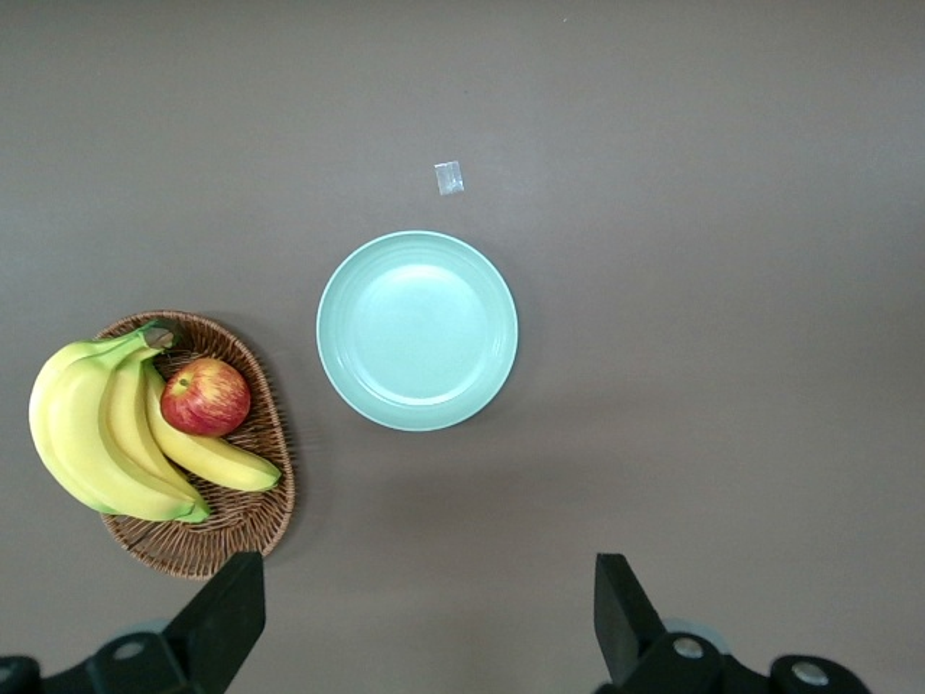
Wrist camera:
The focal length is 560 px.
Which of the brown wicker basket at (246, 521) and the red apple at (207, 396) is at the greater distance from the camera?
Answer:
The brown wicker basket.
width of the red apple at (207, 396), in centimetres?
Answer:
7.3 cm.
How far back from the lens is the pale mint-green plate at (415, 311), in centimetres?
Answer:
56.8 cm.
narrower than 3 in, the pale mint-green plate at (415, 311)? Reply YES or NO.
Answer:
NO.
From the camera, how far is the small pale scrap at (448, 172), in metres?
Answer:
0.555 m.
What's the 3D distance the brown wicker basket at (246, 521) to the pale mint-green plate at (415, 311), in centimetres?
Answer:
28.5 cm.
